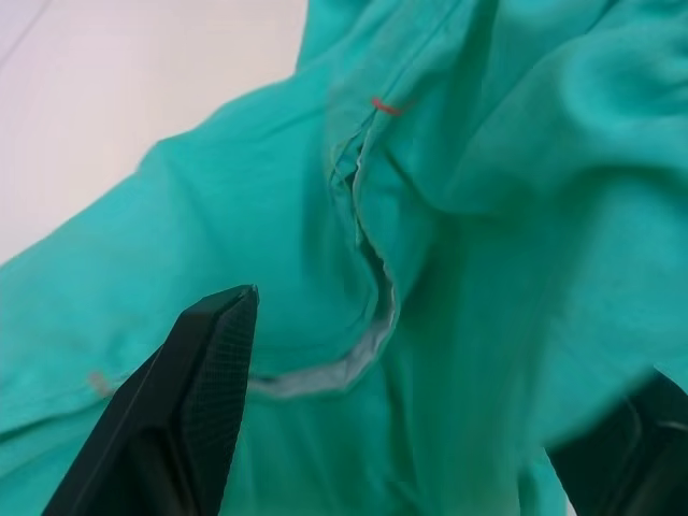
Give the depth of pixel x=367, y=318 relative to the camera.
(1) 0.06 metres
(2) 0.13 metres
2
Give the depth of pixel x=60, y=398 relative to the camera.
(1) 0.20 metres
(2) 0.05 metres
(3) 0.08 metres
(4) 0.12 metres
4
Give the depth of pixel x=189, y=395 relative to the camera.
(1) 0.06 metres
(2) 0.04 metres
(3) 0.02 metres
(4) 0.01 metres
1
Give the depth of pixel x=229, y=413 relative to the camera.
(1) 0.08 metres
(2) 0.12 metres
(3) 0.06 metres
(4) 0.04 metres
1
